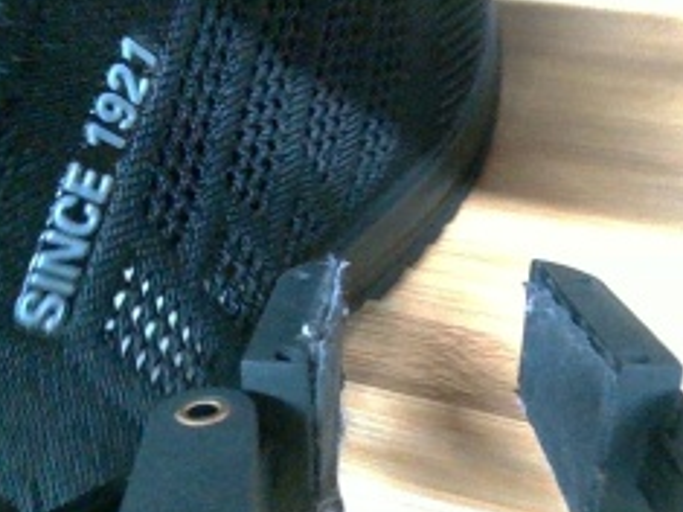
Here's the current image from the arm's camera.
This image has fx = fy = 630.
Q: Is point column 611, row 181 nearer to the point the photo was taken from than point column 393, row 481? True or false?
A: false
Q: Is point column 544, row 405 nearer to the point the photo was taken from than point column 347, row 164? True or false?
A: true
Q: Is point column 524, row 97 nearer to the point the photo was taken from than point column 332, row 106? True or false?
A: false
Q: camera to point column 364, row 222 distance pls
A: Its depth is about 15 centimetres.
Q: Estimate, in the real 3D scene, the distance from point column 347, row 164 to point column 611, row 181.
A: That's roughly 8 centimetres.
